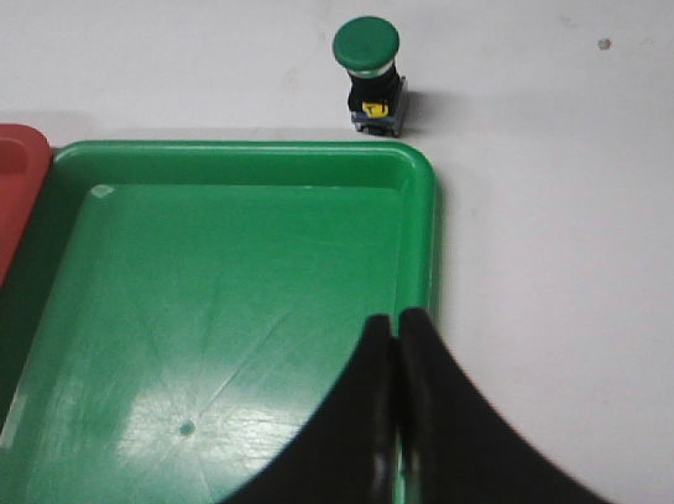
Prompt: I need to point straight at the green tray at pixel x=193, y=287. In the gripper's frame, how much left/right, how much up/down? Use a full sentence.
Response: The alignment correction needed for the green tray at pixel x=193, y=287 in gripper coordinates is 123 mm left and 110 mm down.

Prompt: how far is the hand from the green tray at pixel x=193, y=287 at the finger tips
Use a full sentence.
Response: Measured at the fingertips, my distance to the green tray at pixel x=193, y=287 is 278 mm.

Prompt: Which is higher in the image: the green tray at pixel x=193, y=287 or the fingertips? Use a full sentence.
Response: In the image, the green tray at pixel x=193, y=287 appears higher than the fingertips.

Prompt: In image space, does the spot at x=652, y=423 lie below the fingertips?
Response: Yes.

